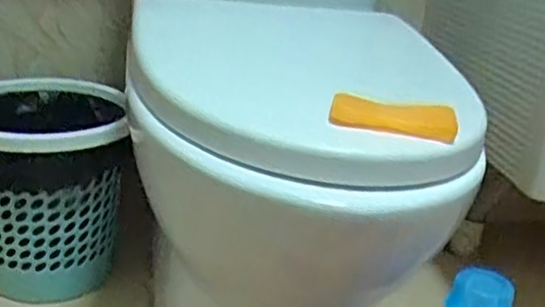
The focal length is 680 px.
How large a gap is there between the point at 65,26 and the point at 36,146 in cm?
32.7

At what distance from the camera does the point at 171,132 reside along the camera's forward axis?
57.2 centimetres

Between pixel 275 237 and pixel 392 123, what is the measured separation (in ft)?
0.435

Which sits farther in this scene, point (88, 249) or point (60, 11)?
point (60, 11)

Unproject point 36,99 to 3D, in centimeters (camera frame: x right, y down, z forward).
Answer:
(-36.9, -8.5, 104.7)

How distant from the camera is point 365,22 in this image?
33.43 inches

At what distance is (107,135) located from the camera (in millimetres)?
843

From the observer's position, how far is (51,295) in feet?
3.162

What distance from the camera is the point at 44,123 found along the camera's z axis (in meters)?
1.071

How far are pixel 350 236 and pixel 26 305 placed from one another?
1.975ft

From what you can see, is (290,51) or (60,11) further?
(60,11)

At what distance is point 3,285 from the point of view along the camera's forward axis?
3.170ft

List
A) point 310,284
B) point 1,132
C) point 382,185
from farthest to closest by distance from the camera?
point 1,132 > point 310,284 > point 382,185

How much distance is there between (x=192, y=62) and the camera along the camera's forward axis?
984 mm

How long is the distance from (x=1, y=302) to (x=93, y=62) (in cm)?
41.8

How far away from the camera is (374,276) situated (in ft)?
1.980

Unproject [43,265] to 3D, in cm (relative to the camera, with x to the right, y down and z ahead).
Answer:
(-32.0, 15.6, 93.2)

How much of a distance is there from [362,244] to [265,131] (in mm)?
543

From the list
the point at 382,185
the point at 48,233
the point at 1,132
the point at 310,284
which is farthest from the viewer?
the point at 48,233

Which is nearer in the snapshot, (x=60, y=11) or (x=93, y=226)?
(x=93, y=226)

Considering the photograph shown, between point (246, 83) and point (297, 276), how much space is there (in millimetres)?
453

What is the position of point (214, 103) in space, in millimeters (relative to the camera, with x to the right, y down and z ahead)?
(-89, -76, 1040)

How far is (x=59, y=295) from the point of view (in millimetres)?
962
